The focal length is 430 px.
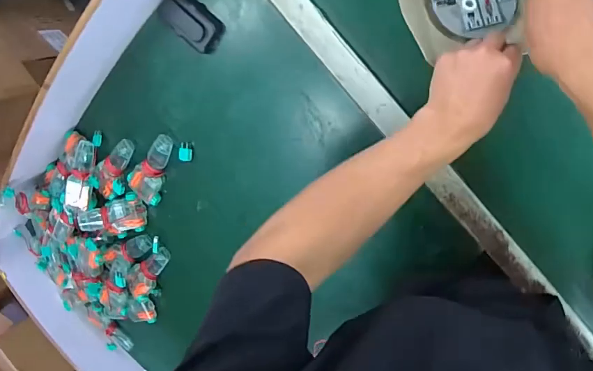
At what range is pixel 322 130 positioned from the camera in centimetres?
56.8

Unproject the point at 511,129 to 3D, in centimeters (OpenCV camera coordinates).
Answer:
(27.8, -6.9, 50.3)

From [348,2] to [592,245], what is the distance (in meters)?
0.49

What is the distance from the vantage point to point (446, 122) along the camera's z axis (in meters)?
0.39

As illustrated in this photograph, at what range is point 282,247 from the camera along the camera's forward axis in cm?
38.0

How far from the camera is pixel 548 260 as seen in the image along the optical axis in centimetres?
55.3

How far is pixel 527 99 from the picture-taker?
1.548 ft

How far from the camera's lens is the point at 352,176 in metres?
0.39

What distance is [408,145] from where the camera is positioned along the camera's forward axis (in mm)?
388

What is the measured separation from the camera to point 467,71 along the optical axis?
1.232ft

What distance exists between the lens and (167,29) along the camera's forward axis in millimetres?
580

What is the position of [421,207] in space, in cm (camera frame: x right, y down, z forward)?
(17.3, 3.3, 58.3)

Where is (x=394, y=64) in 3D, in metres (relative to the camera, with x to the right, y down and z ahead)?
(0.122, -0.153, 0.514)
